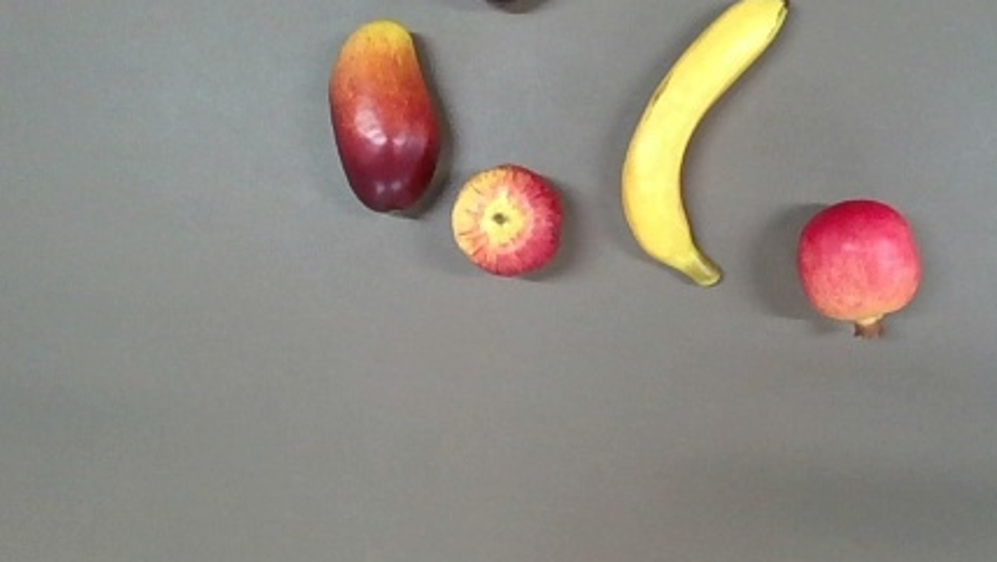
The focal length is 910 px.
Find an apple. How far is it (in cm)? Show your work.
Pixel: (511, 208)
Endpoints: (507, 166), (507, 276)
Size in pixels = 276 − 166 = 110 px
Real size ≈ 6.9 cm
Depth = focal length × real size ÷ size in pixels = 910 × 6.9 ÷ 110 = 57.1 cm
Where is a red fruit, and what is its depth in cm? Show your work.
Pixel: (856, 248)
Endpoints: (812, 219), (904, 305)
Size in pixels = √((904 − 812)² + (305 − 219)²) = 126 px
Real size ≈ 7.7 cm
Depth = focal length × real size ÷ size in pixels = 910 × 7.7 ÷ 126 = 55.6 cm
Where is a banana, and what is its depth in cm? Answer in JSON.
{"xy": [748, 26], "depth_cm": 56.7}
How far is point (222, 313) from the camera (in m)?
0.65
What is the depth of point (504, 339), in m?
0.64
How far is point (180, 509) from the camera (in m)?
0.67
